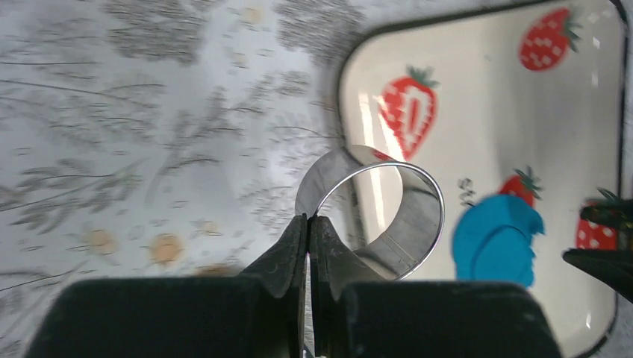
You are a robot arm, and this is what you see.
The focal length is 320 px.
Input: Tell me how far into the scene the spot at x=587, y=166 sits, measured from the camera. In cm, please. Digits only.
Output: 29.9
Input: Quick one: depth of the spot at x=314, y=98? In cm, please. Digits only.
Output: 21.5
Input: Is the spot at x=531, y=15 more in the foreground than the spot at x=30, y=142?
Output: no
